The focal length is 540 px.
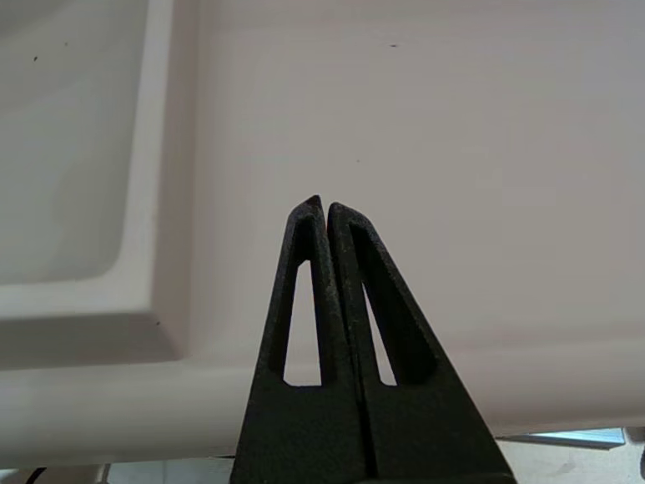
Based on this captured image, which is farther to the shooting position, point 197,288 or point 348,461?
point 197,288

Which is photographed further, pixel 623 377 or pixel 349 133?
pixel 349 133

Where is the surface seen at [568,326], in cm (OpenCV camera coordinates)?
(11.6, 4.0, 25.9)

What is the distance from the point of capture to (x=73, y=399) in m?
0.23

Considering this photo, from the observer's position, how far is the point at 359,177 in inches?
11.81

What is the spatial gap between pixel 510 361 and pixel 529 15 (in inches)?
9.64

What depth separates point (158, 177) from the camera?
23.9 centimetres

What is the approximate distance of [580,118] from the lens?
1.061ft

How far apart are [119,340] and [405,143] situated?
0.19m

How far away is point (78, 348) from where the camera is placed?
22.2 cm

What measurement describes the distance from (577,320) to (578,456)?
2.855ft

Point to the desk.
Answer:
[506, 148]

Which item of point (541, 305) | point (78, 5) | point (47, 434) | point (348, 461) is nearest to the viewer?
point (348, 461)

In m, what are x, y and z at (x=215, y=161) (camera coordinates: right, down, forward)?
(-0.062, -0.046, 0.305)

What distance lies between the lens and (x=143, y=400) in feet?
0.76

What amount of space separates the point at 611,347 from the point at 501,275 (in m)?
0.06

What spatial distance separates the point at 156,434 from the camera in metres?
0.23

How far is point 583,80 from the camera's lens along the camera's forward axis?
13.30 inches
